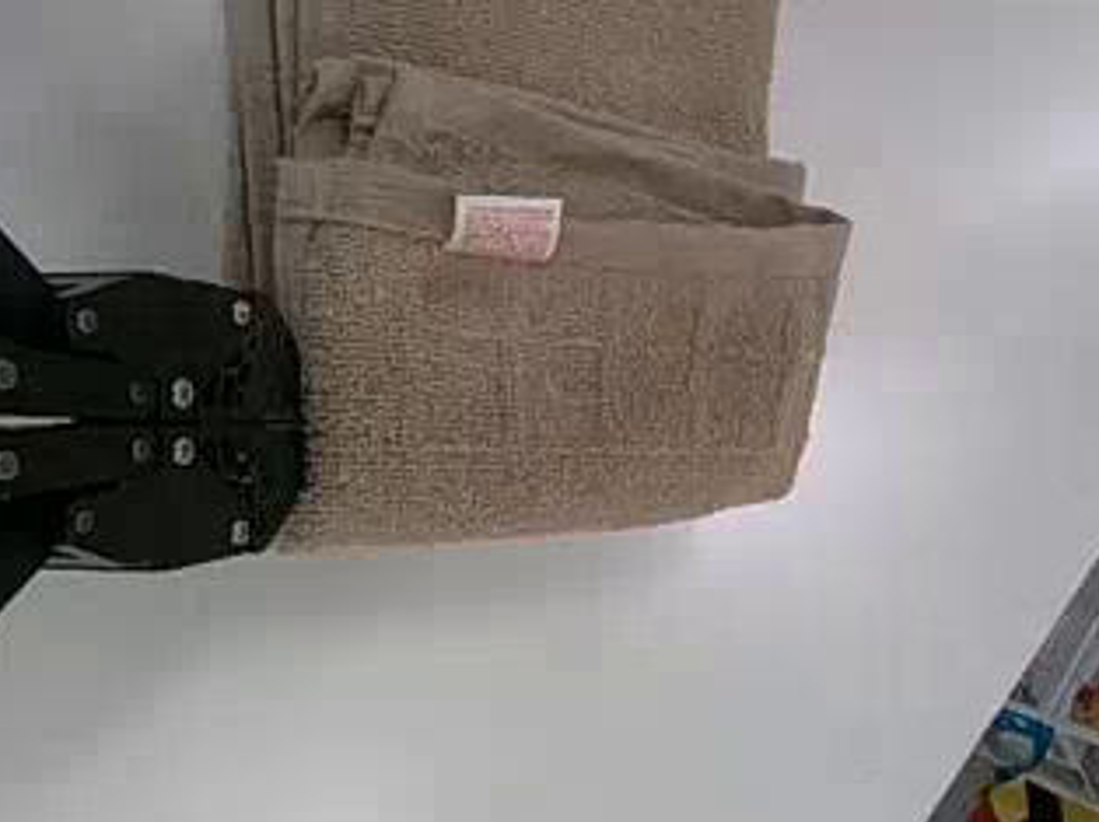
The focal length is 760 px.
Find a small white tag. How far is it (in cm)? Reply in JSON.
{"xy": [505, 229], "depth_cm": 18.7}
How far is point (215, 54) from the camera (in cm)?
18.9
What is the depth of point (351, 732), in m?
0.231
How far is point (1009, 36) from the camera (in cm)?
37.6
